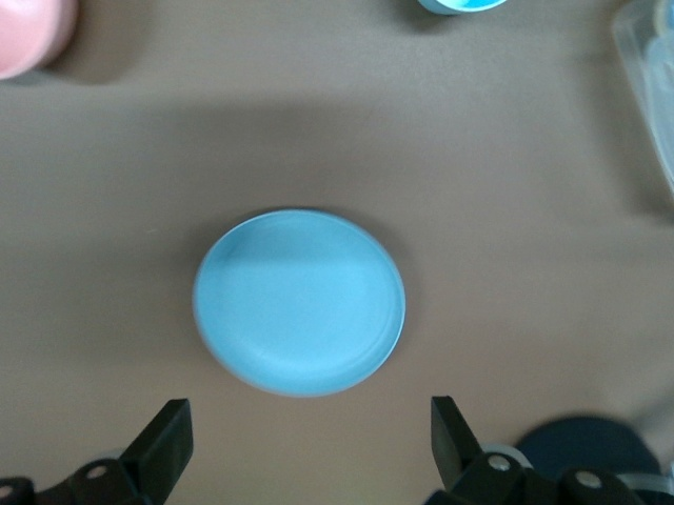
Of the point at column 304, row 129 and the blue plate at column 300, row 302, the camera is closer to the point at column 304, row 129.
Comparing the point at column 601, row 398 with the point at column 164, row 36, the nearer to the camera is the point at column 164, row 36.
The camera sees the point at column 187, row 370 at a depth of 17.8 inches.
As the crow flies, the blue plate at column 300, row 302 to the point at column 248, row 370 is 3.8 inches.
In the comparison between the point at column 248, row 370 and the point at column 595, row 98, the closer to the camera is the point at column 595, row 98.
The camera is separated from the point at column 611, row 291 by 15.5 inches.
